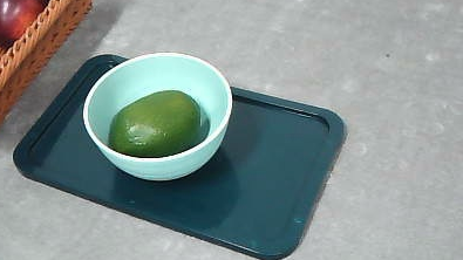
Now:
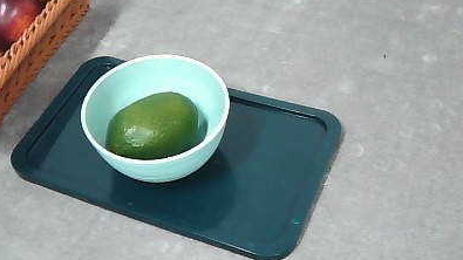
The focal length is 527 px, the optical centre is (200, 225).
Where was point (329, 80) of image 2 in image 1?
[332, 79]
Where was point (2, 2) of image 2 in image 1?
[5, 0]
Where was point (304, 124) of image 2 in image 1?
[306, 123]
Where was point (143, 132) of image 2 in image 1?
[146, 131]
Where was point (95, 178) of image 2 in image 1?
[97, 176]
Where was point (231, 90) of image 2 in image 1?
[234, 89]
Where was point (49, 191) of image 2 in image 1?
[51, 189]
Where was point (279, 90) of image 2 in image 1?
[281, 89]
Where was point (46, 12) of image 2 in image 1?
[48, 10]
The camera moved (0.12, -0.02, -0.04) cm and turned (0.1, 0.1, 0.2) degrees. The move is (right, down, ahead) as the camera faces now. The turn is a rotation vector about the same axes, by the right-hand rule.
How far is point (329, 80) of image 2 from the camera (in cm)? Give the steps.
Match in image 1: (332, 79)
Lens distortion: small
Corrected for the turn = (332, 79) rotated by (-0.1, -0.1, -0.2) degrees = (330, 80)
Parallax in x = 330 - 329 = 1 px, too small to triangulate
Estimated depth ~ 51.2 cm
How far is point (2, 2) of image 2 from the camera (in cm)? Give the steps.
Match in image 1: (5, 0)
Lens distortion: small
Corrected for the turn = (5, 0) rotated by (-0.1, -0.1, -0.2) degrees = (3, 2)
Parallax in x = 3 - 2 = 1 px, too small to triangulate
Estimated depth ~ 50.1 cm
